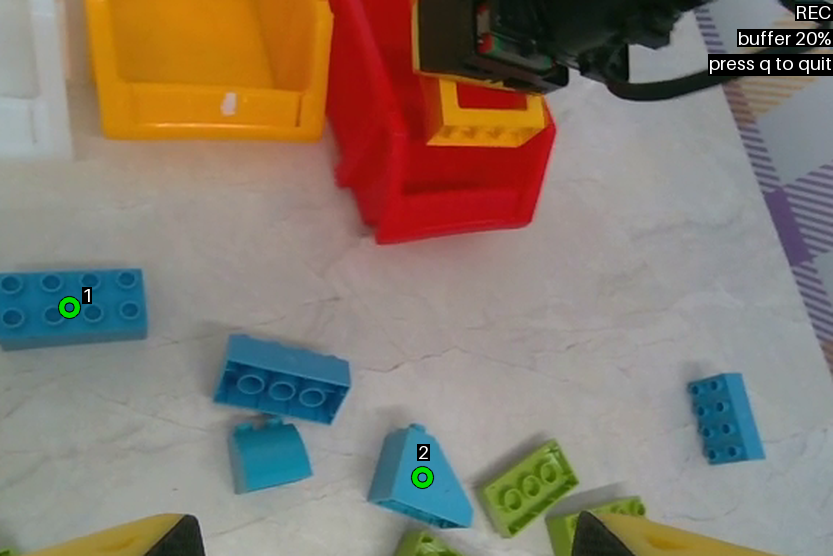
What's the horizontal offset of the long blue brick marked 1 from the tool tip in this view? left: 0.146 m
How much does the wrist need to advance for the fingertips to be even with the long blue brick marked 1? 0.174 m
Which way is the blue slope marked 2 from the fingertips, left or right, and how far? right: 0.019 m
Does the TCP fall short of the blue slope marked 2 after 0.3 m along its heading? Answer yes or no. no
